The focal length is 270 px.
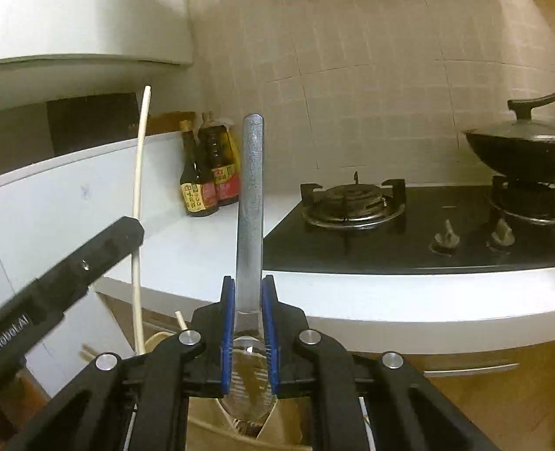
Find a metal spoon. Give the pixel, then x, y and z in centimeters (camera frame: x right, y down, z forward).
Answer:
(251, 199), at (-1.3, -1.3, 13.9)

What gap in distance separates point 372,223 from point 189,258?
13.40 inches

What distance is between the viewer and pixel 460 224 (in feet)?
1.303

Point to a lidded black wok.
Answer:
(530, 147)

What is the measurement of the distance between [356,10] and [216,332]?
2.868ft

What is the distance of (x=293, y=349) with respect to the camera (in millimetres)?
79

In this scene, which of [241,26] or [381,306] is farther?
[241,26]

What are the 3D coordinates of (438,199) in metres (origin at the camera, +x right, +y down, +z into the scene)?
(0.367, -0.056, 0.533)

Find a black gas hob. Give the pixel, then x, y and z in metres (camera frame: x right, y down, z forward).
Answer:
(425, 234), at (0.242, 0.016, 0.392)

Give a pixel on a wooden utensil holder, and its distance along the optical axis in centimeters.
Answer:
[250,449], 13.4 centimeters

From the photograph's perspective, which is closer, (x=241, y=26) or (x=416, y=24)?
(x=416, y=24)

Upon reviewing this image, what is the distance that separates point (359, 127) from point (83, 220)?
2.511 ft

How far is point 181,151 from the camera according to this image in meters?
0.770

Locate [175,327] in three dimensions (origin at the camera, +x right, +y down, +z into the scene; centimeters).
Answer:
(-17.2, 17.5, 41.3)

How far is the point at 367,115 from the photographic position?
0.710 metres

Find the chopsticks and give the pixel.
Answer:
(137, 200)

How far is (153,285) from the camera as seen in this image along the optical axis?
39.3 cm

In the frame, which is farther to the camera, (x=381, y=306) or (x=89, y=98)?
(x=89, y=98)

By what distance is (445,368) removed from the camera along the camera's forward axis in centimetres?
25.2

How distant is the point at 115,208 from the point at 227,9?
30.05 inches

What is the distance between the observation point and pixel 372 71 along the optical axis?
0.652 meters

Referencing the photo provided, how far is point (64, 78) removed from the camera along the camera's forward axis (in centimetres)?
48.8
